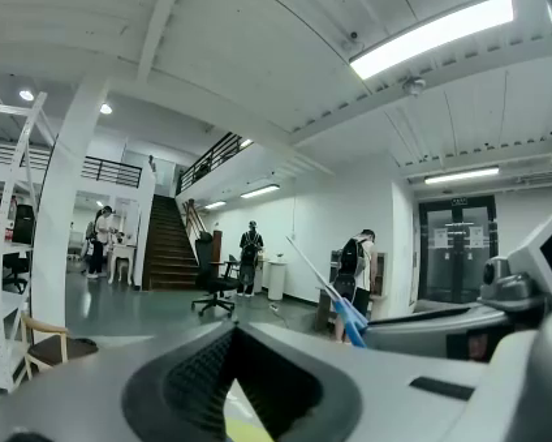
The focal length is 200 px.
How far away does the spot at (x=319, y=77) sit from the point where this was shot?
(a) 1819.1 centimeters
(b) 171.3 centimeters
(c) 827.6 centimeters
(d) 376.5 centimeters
b
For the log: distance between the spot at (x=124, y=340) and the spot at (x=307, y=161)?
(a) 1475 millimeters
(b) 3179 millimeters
b
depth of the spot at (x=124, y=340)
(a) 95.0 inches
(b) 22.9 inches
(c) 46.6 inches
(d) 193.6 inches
c
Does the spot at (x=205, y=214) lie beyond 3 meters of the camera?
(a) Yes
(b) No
a
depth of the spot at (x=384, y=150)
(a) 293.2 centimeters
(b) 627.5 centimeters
a
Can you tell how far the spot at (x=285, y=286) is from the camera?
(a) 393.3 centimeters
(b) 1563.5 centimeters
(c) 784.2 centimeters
a
